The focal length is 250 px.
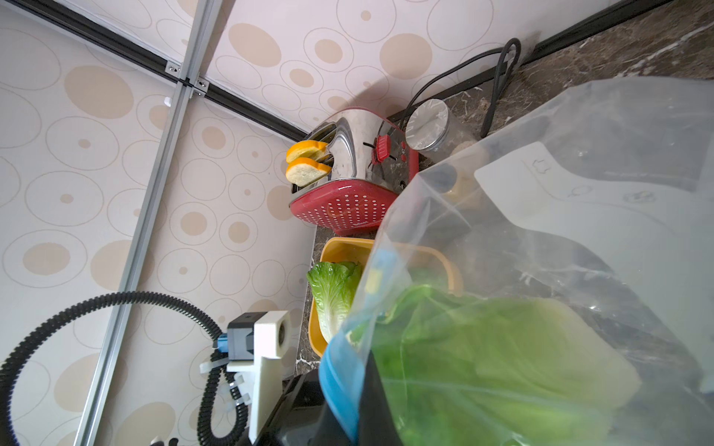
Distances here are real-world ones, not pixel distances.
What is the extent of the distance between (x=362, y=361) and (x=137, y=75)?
2.621 feet

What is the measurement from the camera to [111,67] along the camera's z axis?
552 millimetres

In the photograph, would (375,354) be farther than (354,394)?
Yes

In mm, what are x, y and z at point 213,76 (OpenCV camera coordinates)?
(-362, -345, 634)

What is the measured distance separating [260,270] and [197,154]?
34.3 centimetres

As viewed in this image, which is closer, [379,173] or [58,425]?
[379,173]

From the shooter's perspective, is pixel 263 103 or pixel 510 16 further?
pixel 263 103

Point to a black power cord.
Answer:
(498,77)

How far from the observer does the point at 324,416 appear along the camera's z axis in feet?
0.212

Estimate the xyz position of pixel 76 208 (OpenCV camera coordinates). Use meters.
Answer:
(-0.572, -0.026, 0.510)

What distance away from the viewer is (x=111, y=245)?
0.540m

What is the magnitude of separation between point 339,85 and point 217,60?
28.8 cm

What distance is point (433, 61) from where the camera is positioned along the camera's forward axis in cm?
50.3

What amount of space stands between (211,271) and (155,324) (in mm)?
155

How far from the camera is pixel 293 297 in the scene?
820 mm

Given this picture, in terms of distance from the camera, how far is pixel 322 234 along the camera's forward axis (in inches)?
30.79

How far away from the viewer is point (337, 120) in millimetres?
462

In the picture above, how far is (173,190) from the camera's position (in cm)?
61.9
